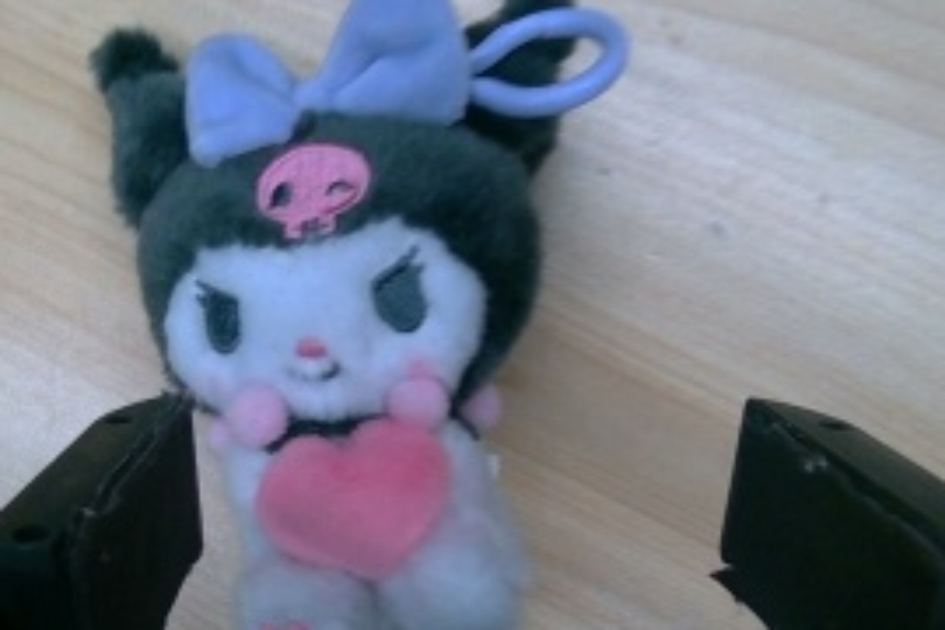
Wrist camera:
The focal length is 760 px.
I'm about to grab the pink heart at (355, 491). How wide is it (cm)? ~2.9 cm
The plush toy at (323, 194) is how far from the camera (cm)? ~12.4 cm
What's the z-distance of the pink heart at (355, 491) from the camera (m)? ~0.119 m
